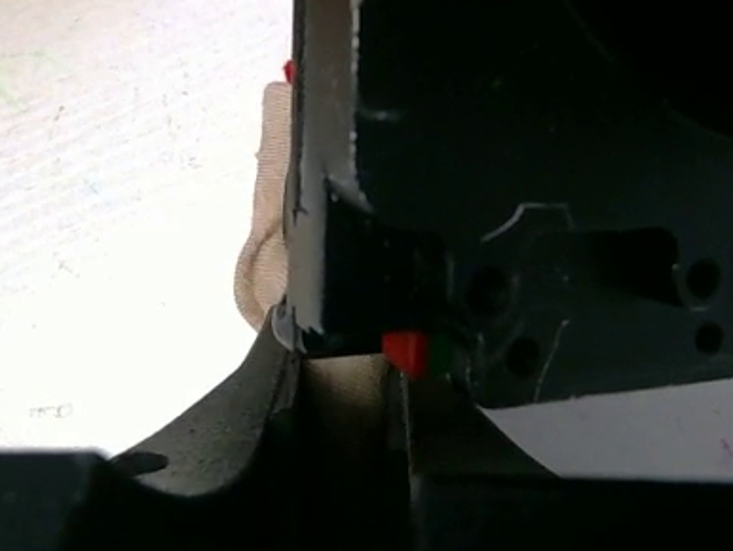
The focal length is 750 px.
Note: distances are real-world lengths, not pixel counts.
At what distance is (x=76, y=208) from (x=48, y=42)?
4.3 centimetres

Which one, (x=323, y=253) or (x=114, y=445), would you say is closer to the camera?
(x=323, y=253)

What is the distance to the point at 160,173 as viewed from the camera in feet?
0.583

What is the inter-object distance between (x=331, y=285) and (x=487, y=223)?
0.012 meters

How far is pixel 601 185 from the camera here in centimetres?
5.3

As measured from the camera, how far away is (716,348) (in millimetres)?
67

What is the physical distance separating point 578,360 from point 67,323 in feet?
0.476

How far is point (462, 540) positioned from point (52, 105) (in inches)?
6.92

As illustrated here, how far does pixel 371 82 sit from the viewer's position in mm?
46

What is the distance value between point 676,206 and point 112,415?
148 millimetres

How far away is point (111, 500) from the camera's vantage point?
4.1cm

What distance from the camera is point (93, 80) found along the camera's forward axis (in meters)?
0.182

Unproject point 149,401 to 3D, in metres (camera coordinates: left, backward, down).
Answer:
(0.050, -0.173, 0.029)

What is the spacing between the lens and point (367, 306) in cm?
5.4

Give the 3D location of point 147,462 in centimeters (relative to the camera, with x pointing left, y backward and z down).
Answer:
(2.2, -7.6, 1.9)

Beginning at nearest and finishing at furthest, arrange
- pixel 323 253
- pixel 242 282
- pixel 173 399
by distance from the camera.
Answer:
pixel 323 253
pixel 242 282
pixel 173 399

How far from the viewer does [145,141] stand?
179mm

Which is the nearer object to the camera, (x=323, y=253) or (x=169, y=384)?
(x=323, y=253)

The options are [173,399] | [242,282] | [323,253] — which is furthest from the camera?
[173,399]

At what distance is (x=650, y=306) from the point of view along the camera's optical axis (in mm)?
63

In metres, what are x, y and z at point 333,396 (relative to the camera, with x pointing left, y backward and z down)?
(0.005, -0.114, 0.018)

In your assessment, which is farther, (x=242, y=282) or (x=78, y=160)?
(x=78, y=160)

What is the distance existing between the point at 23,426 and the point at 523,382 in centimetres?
15.1
